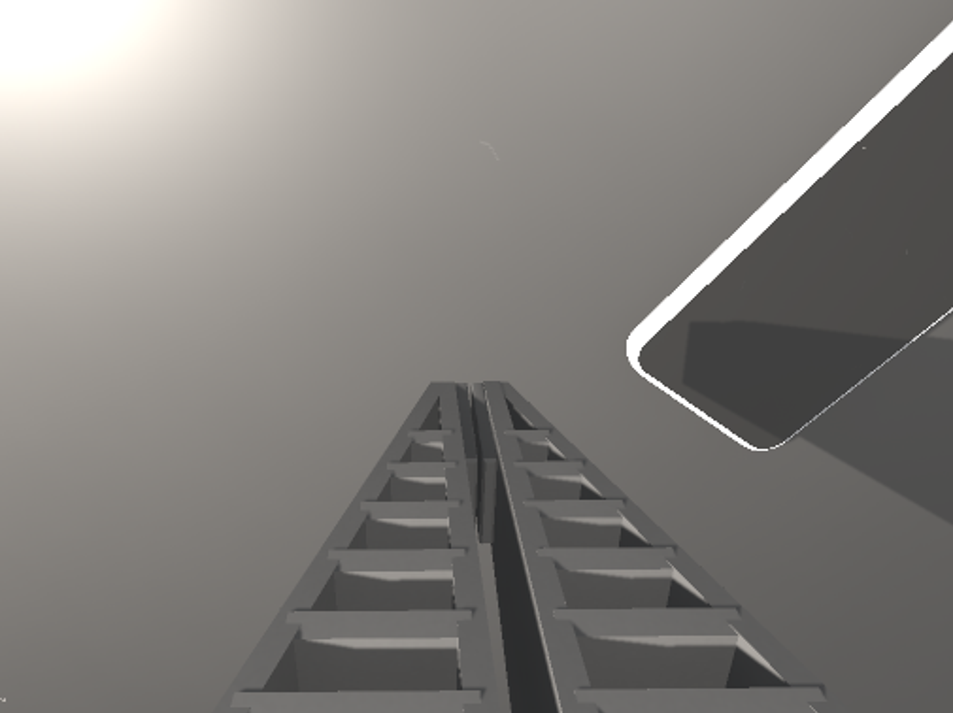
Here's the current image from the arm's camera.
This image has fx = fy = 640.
The gripper is lined up with the phone once it moves 0.122 metres to the right and 0.012 metres up.
The gripper-frame move from the fingertips to the point at column 19, row 172 is 0.126 metres to the left, 0.032 metres up and 0.078 metres forward.
Measured at the fingertips, my distance to the point at column 829, row 80 is 0.143 metres.
Moving straight along its axis, the tool tip reaches the level of the phone after 0.072 metres.
